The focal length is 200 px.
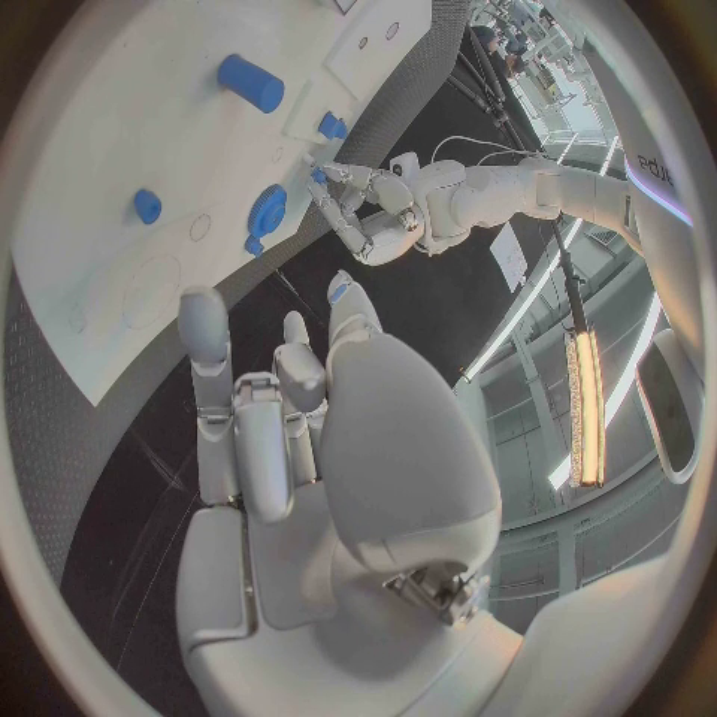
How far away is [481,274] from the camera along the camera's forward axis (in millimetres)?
968

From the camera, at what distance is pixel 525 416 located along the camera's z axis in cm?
210.8

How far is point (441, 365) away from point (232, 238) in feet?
3.82

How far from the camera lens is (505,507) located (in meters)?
1.79

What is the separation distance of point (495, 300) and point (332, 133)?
1.20m

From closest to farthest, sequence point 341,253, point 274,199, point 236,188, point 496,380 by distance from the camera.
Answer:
1. point 236,188
2. point 274,199
3. point 341,253
4. point 496,380

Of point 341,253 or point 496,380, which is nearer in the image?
point 341,253

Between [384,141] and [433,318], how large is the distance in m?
0.80

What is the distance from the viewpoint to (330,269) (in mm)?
989

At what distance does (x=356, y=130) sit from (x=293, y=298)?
74.2cm

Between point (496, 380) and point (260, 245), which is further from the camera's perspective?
point (496, 380)

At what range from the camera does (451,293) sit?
40.08 inches

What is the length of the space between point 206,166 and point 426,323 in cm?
111.0

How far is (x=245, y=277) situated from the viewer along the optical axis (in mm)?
303

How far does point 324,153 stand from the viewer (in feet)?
0.78

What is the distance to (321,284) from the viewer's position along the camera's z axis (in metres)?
0.99

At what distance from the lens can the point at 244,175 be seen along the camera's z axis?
5.65 inches

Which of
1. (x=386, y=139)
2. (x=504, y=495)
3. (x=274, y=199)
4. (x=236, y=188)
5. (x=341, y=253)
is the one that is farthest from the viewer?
(x=504, y=495)

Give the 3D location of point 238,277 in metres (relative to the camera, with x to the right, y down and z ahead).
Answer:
(-0.176, -0.099, 0.274)

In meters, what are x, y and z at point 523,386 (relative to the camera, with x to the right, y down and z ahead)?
(2.449, 0.333, 2.242)

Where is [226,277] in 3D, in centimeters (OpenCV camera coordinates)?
(-17.2, -8.8, 23.7)

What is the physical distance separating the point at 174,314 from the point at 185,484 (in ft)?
2.06

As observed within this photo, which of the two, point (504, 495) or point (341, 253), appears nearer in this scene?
point (341, 253)
